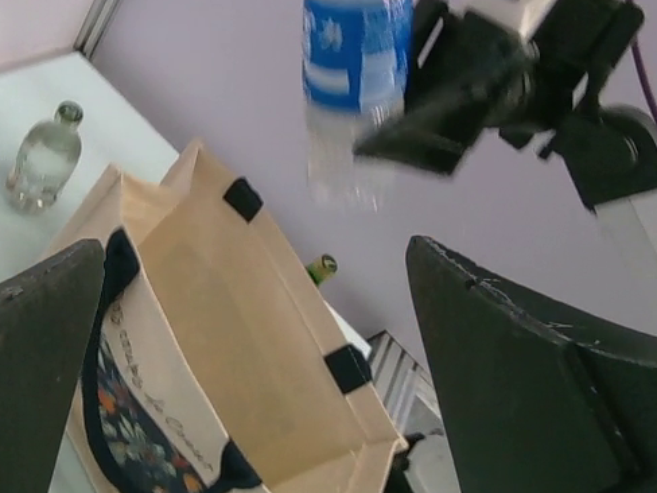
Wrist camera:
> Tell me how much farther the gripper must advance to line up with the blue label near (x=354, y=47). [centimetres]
approximately 17.5 centimeters
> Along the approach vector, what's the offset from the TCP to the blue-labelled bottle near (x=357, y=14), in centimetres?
approximately 18.1 centimeters
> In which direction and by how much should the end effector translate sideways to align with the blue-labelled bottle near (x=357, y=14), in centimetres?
5.8 centimeters right
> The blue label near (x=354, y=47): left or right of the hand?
right
